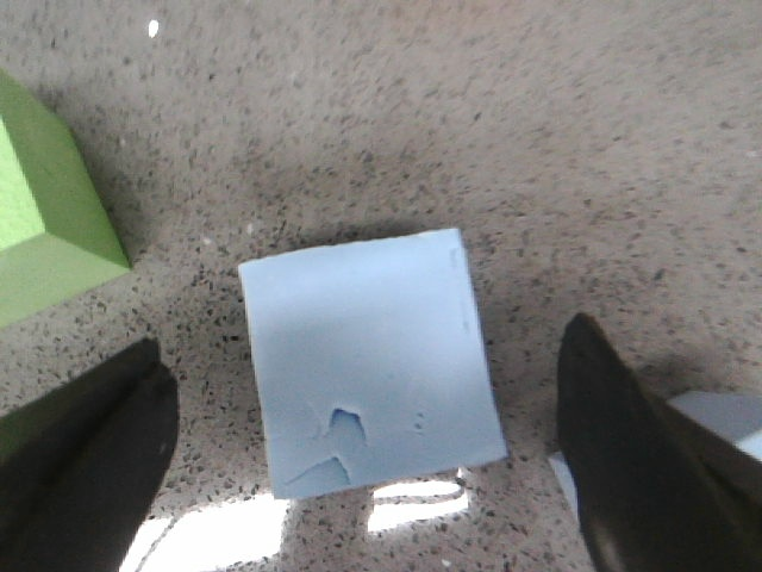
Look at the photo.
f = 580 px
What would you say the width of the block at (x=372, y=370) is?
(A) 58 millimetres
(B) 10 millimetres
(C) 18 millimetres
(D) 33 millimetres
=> (A)
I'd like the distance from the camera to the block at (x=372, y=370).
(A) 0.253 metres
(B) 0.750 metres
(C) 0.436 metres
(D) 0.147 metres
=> (D)
